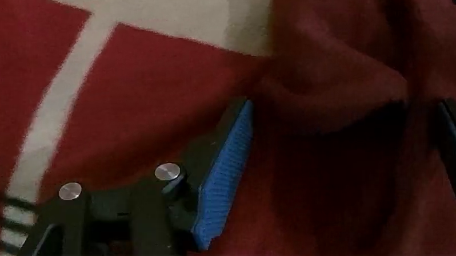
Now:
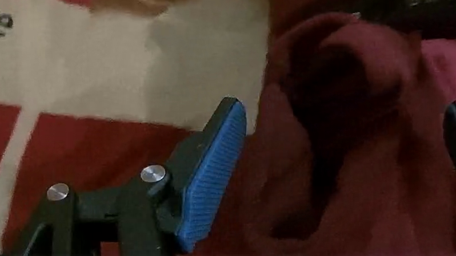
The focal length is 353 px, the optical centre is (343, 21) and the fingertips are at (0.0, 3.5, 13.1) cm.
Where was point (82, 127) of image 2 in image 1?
[166, 45]
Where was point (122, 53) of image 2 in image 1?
out of view
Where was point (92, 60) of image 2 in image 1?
out of view
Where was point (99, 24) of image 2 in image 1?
out of view
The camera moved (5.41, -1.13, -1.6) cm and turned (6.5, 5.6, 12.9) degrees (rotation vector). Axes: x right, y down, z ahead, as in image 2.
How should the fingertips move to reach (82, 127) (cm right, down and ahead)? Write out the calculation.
In image 1: (166, 45)
Lens distortion: too large to triangulate
Depth: about 12.9 cm
Right of the camera: about -12.5 cm
Down from the camera: about 5.1 cm
From the fingertips = (right, down, depth) - fingertips = (-12.5, 5.1, 12.9) - (0.0, 3.5, 13.1) = (-12.5, 1.6, -0.2) cm
If I closed now, would that point be between the fingertips? no
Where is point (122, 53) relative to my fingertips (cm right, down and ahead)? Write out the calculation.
In image 1: out of view, so can't triangulate
Depth: about 17.3 cm
Right of the camera: about -12.7 cm
Down from the camera: about 1.8 cm
From the fingertips = (right, down, depth) - fingertips = (-12.7, 1.8, 17.3) - (0.0, 3.5, 13.1) = (-12.7, -1.7, 4.2) cm
If I closed now, would that point be between the fingertips? no
